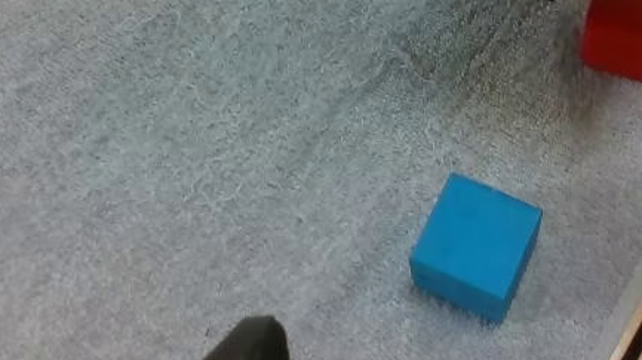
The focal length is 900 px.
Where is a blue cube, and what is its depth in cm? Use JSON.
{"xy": [470, 257], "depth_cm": 34.3}
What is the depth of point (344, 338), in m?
0.37
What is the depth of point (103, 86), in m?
0.43
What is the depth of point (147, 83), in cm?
43.2
